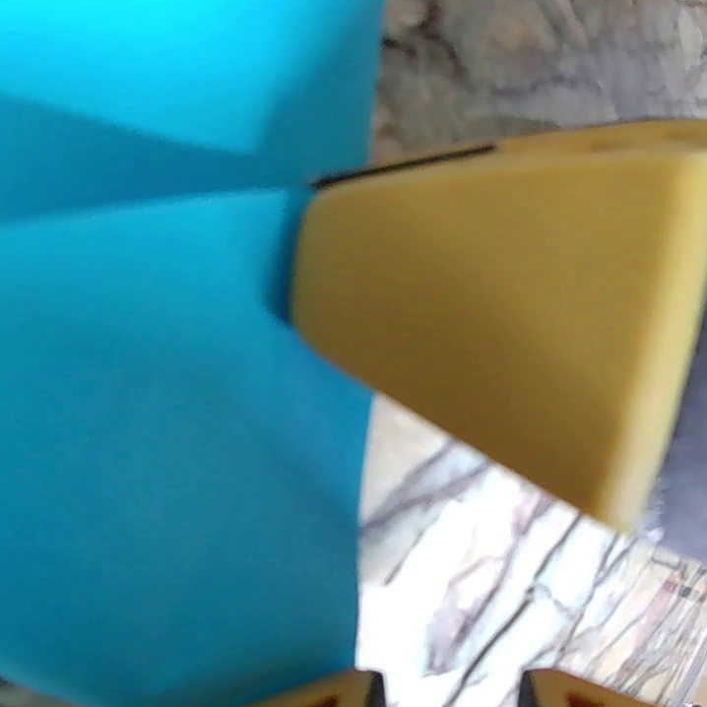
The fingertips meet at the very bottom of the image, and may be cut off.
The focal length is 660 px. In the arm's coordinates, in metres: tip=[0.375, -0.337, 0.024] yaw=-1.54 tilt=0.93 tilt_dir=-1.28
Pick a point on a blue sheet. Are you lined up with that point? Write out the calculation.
Blue sheet: at (124, 74)
Spot straight below the gripper: (358, 642)
Offset right in the image ≈ -0.032 m
Offset up in the image ≈ 0.081 m
Image right, in the arm's axes = (cos(yaw), sin(yaw)) = (cos(-1.54), sin(-1.54)) = (0.031, -1.000)
Image up, in the arm's axes = (-sin(yaw), cos(yaw)) = (1.000, 0.031)
Move = offset right × image right + offset up × image up = -0.032 × (0.031, -1.000) + 0.081 × (1.000, 0.031) = (0.080, 0.035) m
Target = tip + move = (0.375, -0.337) + (0.080, 0.035) = (0.455, -0.302) m
Distance to move = √(0.080² + 0.035²) = 0.087 m
Lined up (within 0.02 m)? 0.087 ≥ 0.02, so no
